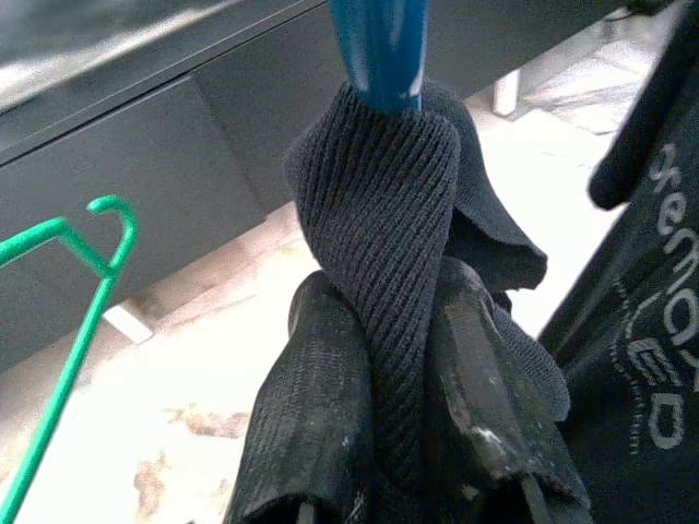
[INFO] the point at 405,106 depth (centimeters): 6
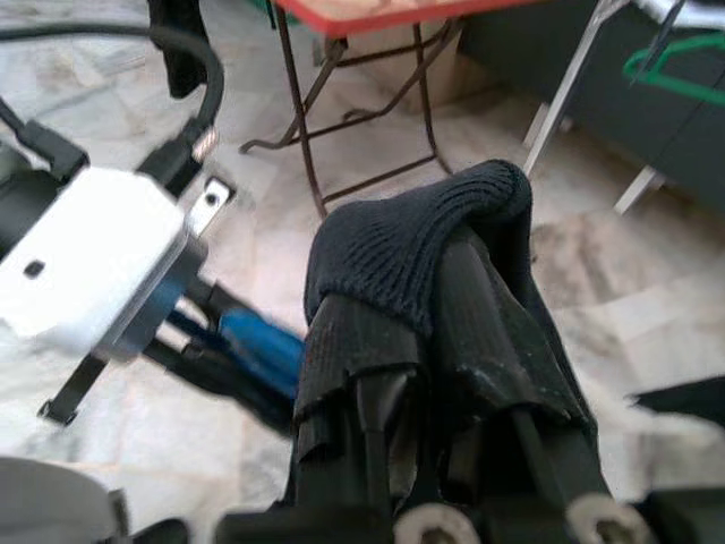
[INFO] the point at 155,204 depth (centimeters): 12
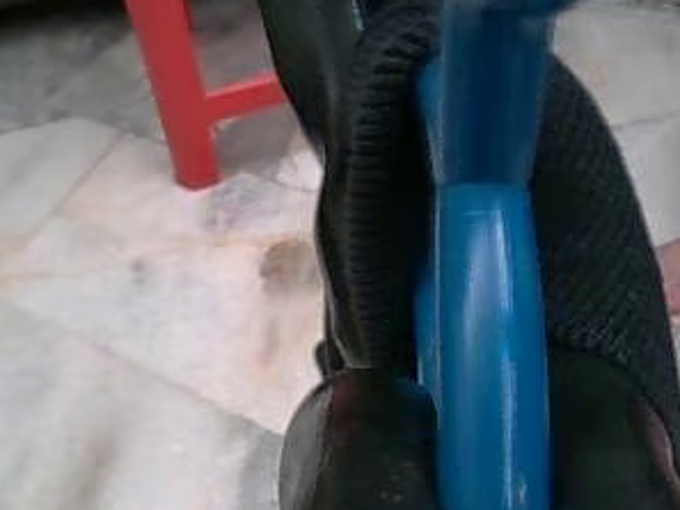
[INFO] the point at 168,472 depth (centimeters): 97
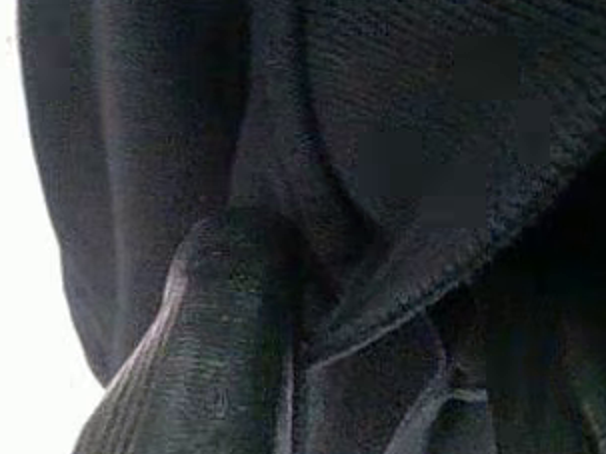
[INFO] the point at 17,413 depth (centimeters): 77
